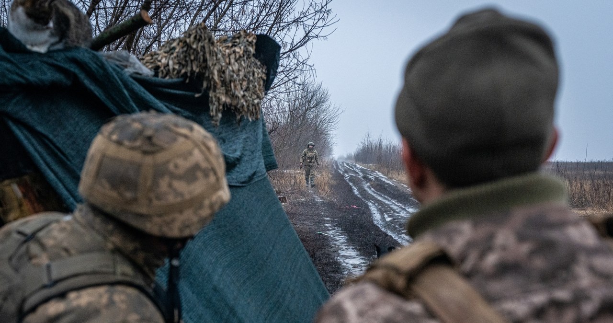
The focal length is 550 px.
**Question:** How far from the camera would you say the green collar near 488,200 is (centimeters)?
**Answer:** about 65.3 cm

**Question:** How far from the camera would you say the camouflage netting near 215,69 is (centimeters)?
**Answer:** about 160.6 cm

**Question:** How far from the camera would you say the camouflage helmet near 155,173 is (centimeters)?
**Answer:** about 89.6 cm

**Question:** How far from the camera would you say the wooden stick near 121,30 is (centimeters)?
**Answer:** about 147.6 cm

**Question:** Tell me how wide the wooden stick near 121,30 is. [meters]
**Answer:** about 0.034 m

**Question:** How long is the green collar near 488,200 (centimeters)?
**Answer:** about 18.9 cm

